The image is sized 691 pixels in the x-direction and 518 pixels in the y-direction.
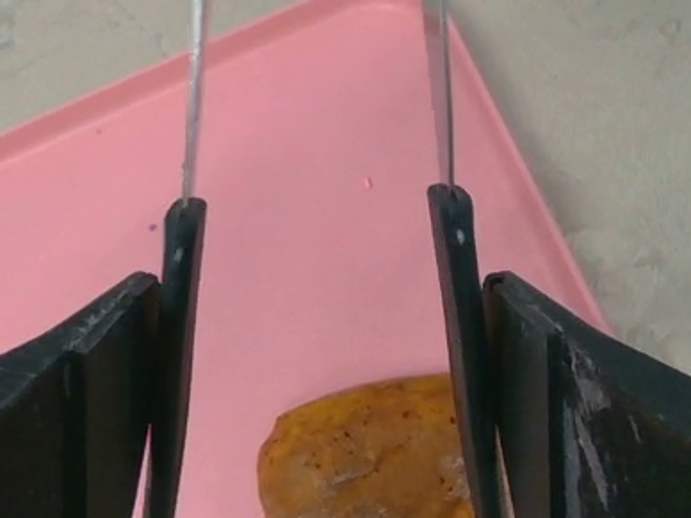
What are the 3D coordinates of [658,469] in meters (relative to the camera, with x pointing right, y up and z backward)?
(0.030, -0.020, -0.075)

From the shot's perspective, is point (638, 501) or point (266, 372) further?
point (266, 372)

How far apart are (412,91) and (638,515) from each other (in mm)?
234

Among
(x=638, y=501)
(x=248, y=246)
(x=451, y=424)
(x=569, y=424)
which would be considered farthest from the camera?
(x=248, y=246)

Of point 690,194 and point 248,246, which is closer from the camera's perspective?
point 690,194

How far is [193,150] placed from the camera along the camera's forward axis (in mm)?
303

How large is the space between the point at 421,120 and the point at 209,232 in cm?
9.1

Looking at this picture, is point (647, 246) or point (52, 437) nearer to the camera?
point (52, 437)

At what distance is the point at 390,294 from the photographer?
10.74 inches

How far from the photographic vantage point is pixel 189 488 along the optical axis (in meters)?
0.267

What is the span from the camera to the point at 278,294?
0.925 feet

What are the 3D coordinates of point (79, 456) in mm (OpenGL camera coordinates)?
(-35, -26, -102)

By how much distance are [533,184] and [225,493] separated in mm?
148

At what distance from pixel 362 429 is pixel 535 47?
158mm

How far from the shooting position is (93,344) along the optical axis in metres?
0.108

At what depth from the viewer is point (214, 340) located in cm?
28.2

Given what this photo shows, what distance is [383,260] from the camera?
277 millimetres

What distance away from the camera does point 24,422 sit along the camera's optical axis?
85mm

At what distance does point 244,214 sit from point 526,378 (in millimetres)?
189

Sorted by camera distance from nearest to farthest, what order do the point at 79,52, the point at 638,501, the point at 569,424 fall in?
the point at 638,501 → the point at 569,424 → the point at 79,52

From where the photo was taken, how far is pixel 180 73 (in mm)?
320

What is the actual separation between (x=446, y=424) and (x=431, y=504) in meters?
0.025

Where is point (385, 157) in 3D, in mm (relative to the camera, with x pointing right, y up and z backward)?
(15, 38, -289)
